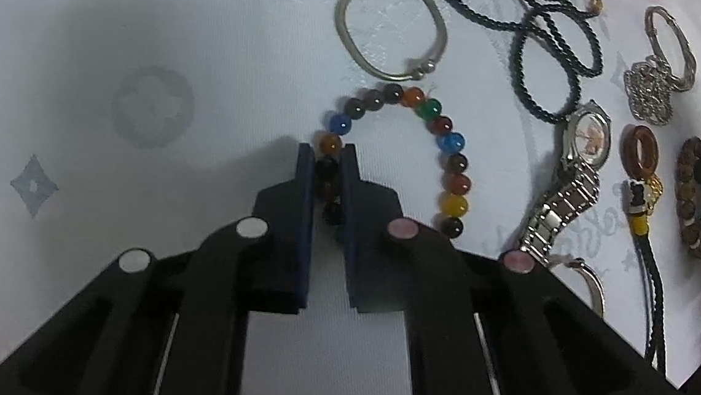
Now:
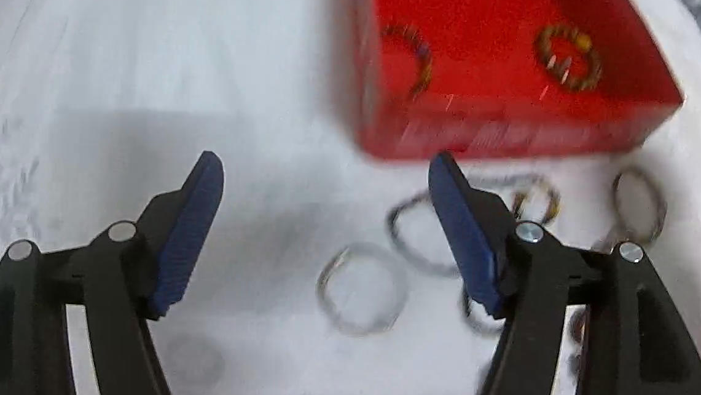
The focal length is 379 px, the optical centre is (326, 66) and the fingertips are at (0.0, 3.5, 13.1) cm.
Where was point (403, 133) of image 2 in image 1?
out of view
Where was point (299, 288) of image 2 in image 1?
[313, 7]
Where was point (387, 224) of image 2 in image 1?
out of view
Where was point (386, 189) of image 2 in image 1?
out of view
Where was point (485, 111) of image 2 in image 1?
out of view
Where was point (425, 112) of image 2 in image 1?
out of view
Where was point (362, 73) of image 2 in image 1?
out of view
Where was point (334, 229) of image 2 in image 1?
out of view
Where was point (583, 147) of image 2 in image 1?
out of view
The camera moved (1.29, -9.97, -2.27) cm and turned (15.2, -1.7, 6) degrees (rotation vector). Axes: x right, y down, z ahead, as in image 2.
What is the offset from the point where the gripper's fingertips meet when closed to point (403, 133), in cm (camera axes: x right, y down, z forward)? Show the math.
Match in image 1: out of view, so can't triangulate
Estimated depth ≈ 19.5 cm
Right of the camera = (x - centre x) * depth / focal length = (403 - 326) * 19.5 / 379 = 4.0 cm
Down from the camera = (y - centre y) * depth / focal length = (133 - 66) * 19.5 / 379 = 3.4 cm
Offset = (right, down, depth) - fingertips = (4.0, 3.4, 19.5) - (0.0, 3.5, 13.1) = (4.0, -0.1, 6.4) cm
If I closed now, would that point be between the fingertips? no
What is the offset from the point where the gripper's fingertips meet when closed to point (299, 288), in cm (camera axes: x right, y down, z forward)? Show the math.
Match in image 1: (313, 7)
Lens distortion: too large to triangulate
Estimated depth ≈ 17.5 cm
Right of the camera ≈ -1.4 cm
Down from the camera ≈ 11.7 cm
Offset = (right, down, depth) - fingertips = (-1.4, 11.7, 17.5) - (0.0, 3.5, 13.1) = (-1.4, 8.2, 4.4) cm
If I closed now, would that point be between the fingertips? no
